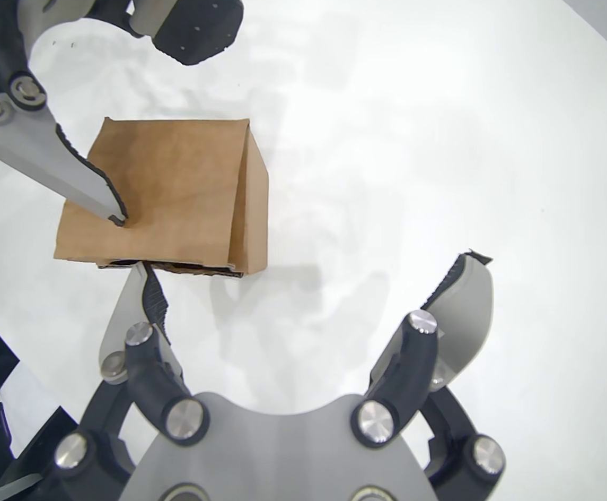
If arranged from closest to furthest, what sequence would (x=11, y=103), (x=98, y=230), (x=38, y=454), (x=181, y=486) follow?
(x=181, y=486) → (x=11, y=103) → (x=98, y=230) → (x=38, y=454)

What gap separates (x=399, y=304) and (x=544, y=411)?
160 mm

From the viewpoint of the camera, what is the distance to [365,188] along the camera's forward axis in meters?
0.217

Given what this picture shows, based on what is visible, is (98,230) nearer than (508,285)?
Yes

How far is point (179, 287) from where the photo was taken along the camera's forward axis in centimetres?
21.4

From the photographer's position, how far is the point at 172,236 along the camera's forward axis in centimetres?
11.2

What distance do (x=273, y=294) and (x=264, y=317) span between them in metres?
0.021

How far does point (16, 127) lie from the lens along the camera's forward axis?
0.072m

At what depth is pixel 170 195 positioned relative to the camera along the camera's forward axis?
0.384ft

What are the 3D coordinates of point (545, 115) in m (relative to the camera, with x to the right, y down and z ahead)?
(0.212, -0.118, 0.217)

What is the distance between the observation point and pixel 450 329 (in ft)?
0.271

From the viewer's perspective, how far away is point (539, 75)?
21.7cm

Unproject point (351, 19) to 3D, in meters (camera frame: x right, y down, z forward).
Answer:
(0.042, -0.203, 0.217)

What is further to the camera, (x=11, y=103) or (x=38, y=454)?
(x=38, y=454)

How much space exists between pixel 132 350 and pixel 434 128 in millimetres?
255

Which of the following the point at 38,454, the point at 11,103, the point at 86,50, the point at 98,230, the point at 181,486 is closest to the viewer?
the point at 181,486

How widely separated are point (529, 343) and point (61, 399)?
42.2 centimetres

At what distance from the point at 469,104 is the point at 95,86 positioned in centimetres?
33.6

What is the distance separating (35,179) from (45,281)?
0.198 meters

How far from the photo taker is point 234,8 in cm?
12.6

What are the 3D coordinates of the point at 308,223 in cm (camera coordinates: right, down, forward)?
(0.1, -2.1, 21.7)

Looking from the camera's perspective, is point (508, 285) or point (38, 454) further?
point (38, 454)

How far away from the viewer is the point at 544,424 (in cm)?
21.3
